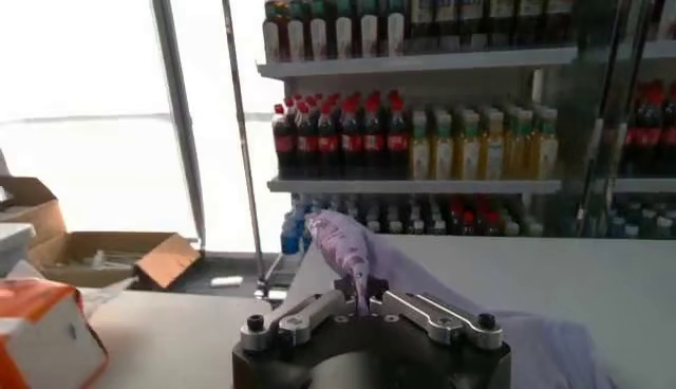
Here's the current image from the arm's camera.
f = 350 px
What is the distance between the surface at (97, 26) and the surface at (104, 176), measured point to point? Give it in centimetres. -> ~78.5 centimetres
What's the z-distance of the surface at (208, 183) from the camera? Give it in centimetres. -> 190.2 centimetres from the camera.
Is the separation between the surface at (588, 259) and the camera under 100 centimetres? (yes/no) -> Yes
